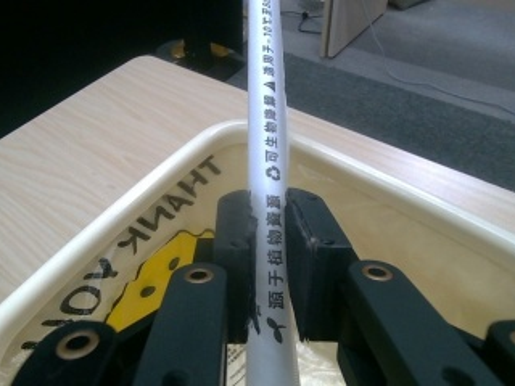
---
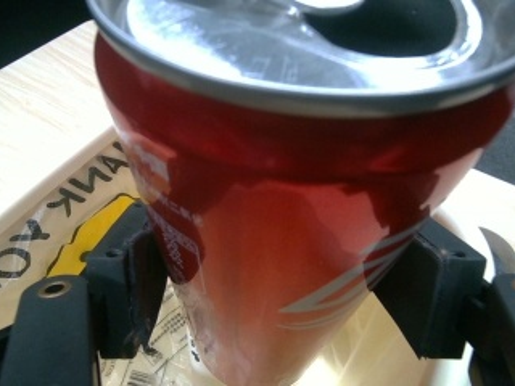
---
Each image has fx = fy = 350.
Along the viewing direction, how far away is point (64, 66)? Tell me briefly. Looks like 0.411 m.
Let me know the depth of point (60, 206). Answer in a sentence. The depth is 0.145 m.
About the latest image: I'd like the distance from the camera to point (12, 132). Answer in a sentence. That's 0.347 m.
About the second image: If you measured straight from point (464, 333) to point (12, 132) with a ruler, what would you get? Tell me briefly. 0.415 m
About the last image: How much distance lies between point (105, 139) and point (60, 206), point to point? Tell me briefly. 0.035 m or so.
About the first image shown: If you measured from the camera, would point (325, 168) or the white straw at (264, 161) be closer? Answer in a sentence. It's the white straw at (264, 161).
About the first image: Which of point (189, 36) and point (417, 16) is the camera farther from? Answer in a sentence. That's point (417, 16).
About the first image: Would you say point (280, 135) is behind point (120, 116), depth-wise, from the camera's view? Nope
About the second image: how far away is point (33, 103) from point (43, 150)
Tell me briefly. Roughly 0.079 m in a straight line.
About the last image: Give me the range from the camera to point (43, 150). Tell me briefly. 0.334 m or so.
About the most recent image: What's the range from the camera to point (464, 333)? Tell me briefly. Somewhere near 0.073 m.
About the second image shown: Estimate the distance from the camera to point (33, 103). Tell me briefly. About 0.373 m from the camera.
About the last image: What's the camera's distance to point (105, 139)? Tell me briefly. 0.150 m, roughly.
